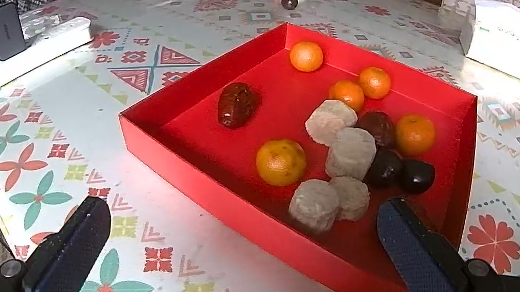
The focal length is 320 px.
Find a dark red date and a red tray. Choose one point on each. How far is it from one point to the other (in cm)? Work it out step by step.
Dark red date: at (237, 103), depth: about 25.2 cm
Red tray: at (163, 130), depth: about 25.4 cm
Difference across the image: about 6.4 cm
Depth difference = 25.4 - 25.2 = 0.2 cm
Straight-line distance = sqrt(difference across the image^2 + depth difference^2) = sqrt(6.4^2 + 0.2^2) = 6.4 cm
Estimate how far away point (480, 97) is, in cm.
32.5
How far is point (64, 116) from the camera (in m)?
0.269
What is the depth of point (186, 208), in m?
0.199
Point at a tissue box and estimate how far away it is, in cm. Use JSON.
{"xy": [502, 40], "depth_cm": 36.5}
